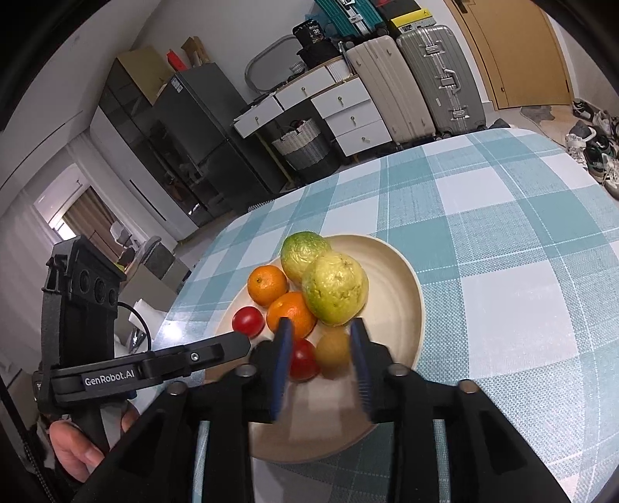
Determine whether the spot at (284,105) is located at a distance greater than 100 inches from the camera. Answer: no
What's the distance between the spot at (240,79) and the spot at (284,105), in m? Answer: About 0.816 meters apart.
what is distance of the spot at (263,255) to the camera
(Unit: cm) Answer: About 37.6 centimeters from the camera.
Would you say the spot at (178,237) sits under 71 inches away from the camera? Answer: no
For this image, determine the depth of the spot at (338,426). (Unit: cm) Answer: 13.9 centimeters from the camera.
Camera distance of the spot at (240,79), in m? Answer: It's 1.719 meters away.
